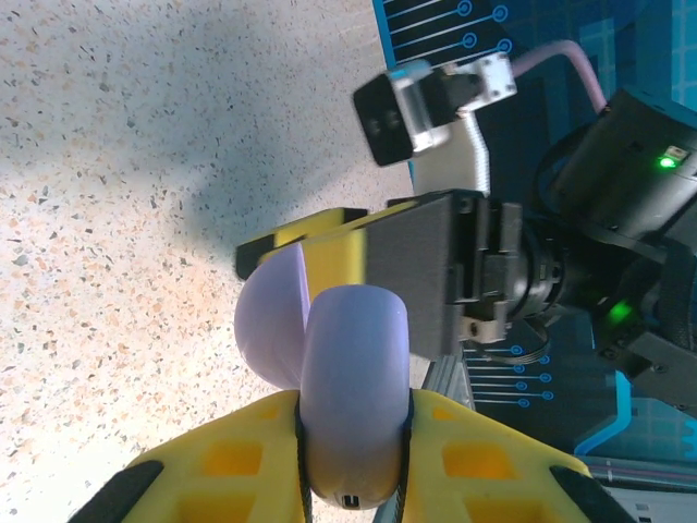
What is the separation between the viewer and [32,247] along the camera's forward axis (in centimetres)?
15.1

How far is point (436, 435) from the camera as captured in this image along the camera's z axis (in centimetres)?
6.9

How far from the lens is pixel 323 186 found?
13.60 inches

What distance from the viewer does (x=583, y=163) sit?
203 millimetres

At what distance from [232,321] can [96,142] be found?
112mm

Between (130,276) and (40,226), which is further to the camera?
(130,276)

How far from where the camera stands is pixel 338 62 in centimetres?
38.8

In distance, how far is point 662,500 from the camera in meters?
0.561

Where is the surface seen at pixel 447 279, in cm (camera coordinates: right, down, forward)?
(3.6, 0.7, 15.4)

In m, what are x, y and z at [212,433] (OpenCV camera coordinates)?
(-0.023, 0.029, 0.071)

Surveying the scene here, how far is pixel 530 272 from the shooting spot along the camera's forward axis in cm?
20.8

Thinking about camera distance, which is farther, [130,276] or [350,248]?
[130,276]

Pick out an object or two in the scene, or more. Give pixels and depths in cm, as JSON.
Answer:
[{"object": "lilac charging case", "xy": [354, 393], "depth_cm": 7.0}]

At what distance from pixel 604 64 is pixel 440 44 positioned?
19.2 cm

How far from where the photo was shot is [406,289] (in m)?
0.146

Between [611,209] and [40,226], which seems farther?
[611,209]

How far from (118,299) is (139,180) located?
55mm
